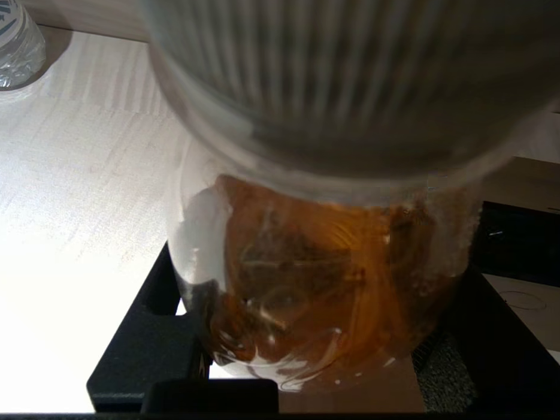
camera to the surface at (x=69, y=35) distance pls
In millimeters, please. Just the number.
317
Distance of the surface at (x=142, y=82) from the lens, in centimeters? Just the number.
31
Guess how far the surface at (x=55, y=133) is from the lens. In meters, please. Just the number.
0.29
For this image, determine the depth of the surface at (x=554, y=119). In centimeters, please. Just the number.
29
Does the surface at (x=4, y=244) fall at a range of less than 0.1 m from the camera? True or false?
false
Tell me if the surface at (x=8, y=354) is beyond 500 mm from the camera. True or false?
false
